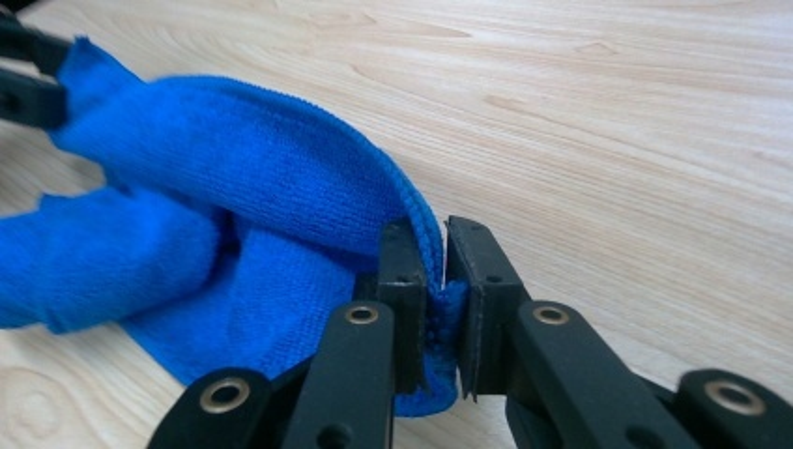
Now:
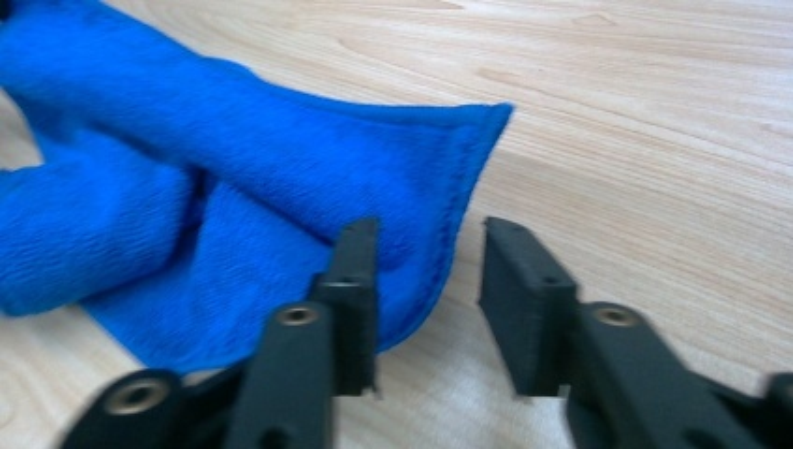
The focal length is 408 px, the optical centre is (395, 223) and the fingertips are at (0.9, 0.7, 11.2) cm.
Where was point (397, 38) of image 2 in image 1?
[408, 65]
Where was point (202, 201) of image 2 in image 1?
[233, 231]
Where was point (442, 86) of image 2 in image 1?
[451, 113]
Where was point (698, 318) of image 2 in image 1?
[693, 338]
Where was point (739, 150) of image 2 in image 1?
[733, 177]
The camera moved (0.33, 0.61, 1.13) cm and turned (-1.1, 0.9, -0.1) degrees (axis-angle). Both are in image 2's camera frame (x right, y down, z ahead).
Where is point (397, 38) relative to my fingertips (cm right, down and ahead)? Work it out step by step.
Same point in image 1: (408, 65)
Lens distortion: small
Without the rotation = (408, 65) rotated by (1.1, -0.9, 0.1) degrees = (402, 56)
Parallax in y = 56 − 38 = 18 px
Pixels from centre = 56 − 223 = -167 px
Depth = (focal length × move down − pixels from centre × move ahead) ÷ parallax = (408 × 0.61 − (-167) × 1.13) ÷ 18 = (248.88 − (-188.71)) ÷ 18 = 437.59 ÷ 18 = 24.3 cm
Right of the camera = (x − centre x) × depth ÷ focal length = (397 − 395) × 24.3 ÷ 408 = 0.1 cm
Down from the camera = (y − centre y) × depth ÷ focal length = (38 − 223) × 24.3 ÷ 408 = -11.0 cm
From the fingertips = (right, down, depth) − fingertips = (0.1, -11.0, 24.3) − (0.9, 0.7, 11.2) = (-0.8, -11.7, 13.1) cm
Between the fingers? no
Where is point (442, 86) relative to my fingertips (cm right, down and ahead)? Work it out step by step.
Same point in image 1: (451, 113)
Lens distortion: small
Without the rotation = (451, 113) rotated by (1.1, -0.9, 0.1) degrees = (445, 105)
Parallax in y = 105 − 86 = 19 px
Pixels from centre = 105 − 223 = -118 px
Depth = (focal length × move down − pixels from centre × move ahead) ÷ parallax = (408 × 0.61 − (-118) × 1.13) ÷ 19 = (248.88 − (-133.34)) ÷ 19 = 382.22 ÷ 19 = 20.1 cm
Right of the camera = (x − centre x) × depth ÷ focal length = (442 − 395) × 20.1 ÷ 408 = 2.3 cm
Down from the camera = (y − centre y) × depth ÷ focal length = (86 − 223) × 20.1 ÷ 408 = -6.7 cm
From the fingertips = (right, down, depth) − fingertips = (2.3, -6.7, 20.1) − (0.9, 0.7, 11.2) = (1.4, -7.4, 8.9) cm
Between the fingers? no
